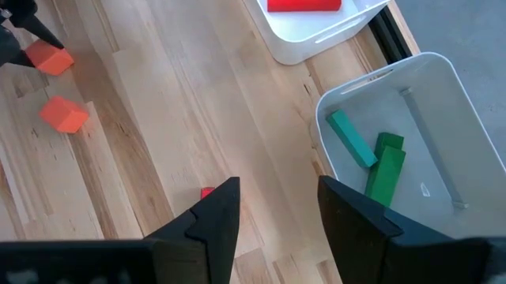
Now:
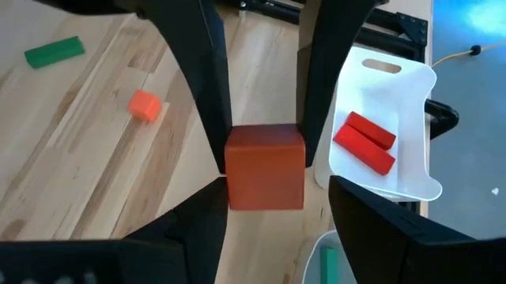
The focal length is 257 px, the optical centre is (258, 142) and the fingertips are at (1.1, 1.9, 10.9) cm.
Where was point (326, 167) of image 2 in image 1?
[278, 40]
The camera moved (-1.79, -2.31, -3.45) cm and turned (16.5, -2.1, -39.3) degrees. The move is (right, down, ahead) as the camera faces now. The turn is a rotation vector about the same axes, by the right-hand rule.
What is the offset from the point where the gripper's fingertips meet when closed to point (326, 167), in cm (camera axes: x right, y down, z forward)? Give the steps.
Same point in image 1: (278, 40)
Lens distortion: small
Without the rotation = (278, 40) rotated by (-16.5, 2.1, 39.3) degrees = (319, 149)
Parallax in y = 149 − 167 = -18 px
Pixels from centre = 149 − 142 = 7 px
Depth = (focal length × move down − pixels from centre × move ahead) / parallax = (257 × (-2.31) − 7 × (-3.45)) / (-18) = (-593.67 − (-24.15)) / (-18) = -569.52 / (-18) = 31.6 cm
Right of the camera = (x − centre x) × depth / focal length = (326 − 258) × 31.6 / 257 = 8.4 cm
Down from the camera = (y − centre y) × depth / focal length = (167 − 142) × 31.6 / 257 = 3.1 cm
Offset = (right, down, depth) − fingertips = (8.4, 3.1, 31.6) − (1.1, 1.9, 10.9) = (7.3, 1.2, 20.7) cm
Between the fingers? no
